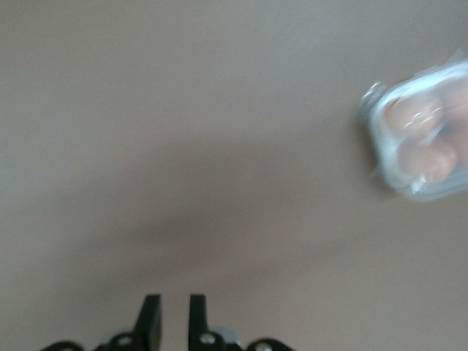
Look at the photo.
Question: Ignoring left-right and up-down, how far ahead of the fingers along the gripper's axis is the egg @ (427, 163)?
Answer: About 16.7 centimeters.

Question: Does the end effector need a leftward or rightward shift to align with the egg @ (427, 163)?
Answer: Right.

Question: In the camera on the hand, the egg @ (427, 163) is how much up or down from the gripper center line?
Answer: Up 7.2 centimeters.

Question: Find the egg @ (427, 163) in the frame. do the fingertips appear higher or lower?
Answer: Lower.

